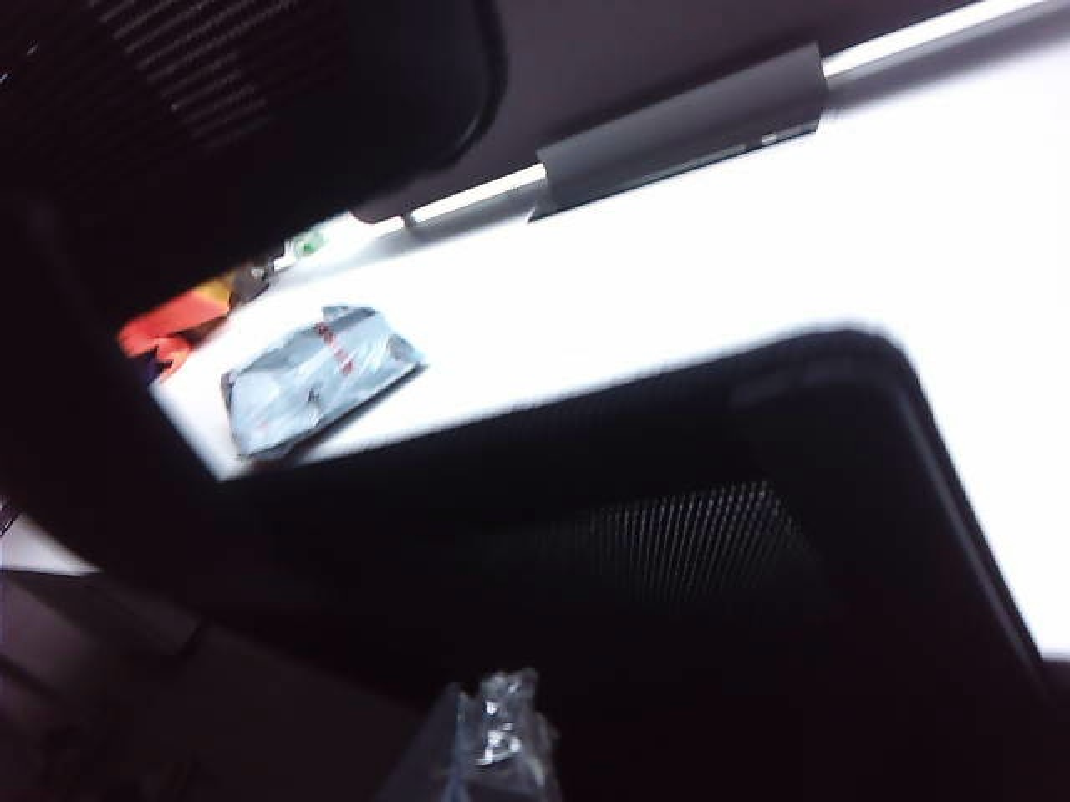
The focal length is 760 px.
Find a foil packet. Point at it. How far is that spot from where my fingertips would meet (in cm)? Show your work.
Where the fingertips would meet: at (473, 694), depth: about 9.6 cm
Foil packet: at (331, 366), depth: about 85.8 cm
Ahead = object depth - fingertip depth = 85.8 - 9.6 = 76.2 cm
Right of the fingertips: about -23.1 cm
Down from the fingertips: about -7.3 cm
Straight-line distance = sqrt(ahead^2 + right^2 + down^2) = sqrt(76.2^2 + (-23.1)^2 + (-7.3)^2) = 80.0 cm
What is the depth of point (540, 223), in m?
1.00
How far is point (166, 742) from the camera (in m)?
1.97
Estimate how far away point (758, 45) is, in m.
0.89
